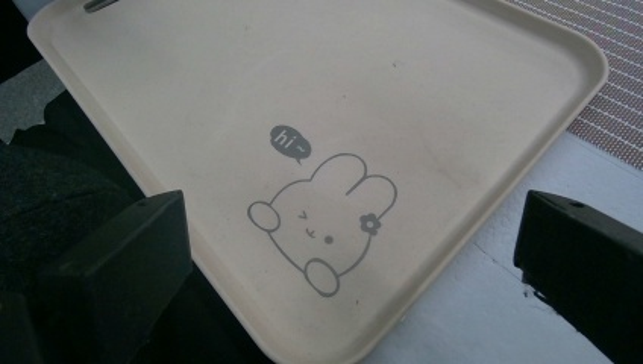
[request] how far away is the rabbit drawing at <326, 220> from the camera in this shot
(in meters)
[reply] around 0.182 metres
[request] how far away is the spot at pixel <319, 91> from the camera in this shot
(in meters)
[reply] around 0.226 metres
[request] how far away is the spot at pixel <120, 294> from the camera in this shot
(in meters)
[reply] around 0.061 metres
